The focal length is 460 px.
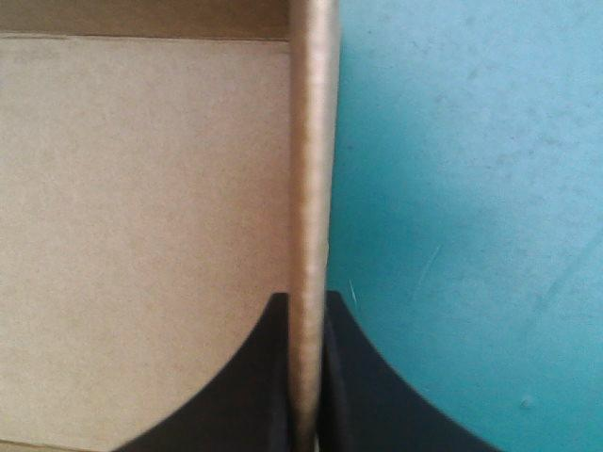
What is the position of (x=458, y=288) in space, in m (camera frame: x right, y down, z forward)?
(0.057, 0.031, 0.169)

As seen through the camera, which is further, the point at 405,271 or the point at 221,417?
the point at 405,271

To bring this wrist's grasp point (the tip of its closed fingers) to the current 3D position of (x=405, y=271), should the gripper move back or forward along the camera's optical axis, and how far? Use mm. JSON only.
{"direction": "forward", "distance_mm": 49}

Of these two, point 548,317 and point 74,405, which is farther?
point 74,405

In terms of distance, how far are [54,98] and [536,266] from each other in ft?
0.599

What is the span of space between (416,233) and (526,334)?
0.053m

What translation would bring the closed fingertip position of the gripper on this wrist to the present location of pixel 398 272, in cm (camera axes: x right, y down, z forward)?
(3.5, -0.7, 5.0)

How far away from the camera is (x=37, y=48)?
0.553 feet

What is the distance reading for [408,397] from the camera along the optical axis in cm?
7.5

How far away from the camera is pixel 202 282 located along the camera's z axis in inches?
7.09

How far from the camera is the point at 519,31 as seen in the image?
0.492ft

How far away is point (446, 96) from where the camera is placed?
0.517ft

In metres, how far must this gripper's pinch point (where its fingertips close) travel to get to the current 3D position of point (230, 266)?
0.062

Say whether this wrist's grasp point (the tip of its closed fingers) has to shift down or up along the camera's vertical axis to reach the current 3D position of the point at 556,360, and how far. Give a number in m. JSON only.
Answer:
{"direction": "down", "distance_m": 0.024}

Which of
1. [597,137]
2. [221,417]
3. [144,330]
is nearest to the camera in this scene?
[221,417]

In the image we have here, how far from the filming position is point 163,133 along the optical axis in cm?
16.9

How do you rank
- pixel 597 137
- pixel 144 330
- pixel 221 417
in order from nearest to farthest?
1. pixel 221 417
2. pixel 597 137
3. pixel 144 330

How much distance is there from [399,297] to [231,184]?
0.075m

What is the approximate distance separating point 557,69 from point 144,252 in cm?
15.8

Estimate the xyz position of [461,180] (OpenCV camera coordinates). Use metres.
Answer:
(0.056, -0.008, 0.162)

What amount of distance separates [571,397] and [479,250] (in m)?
0.065

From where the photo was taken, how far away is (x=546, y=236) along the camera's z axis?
0.528 feet

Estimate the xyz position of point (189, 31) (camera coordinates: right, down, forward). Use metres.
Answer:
(-0.037, -0.057, 0.155)

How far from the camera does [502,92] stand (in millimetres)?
154

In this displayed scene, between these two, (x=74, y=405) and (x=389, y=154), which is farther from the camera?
(x=74, y=405)

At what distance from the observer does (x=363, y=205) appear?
169mm

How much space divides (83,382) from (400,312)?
13.6 cm
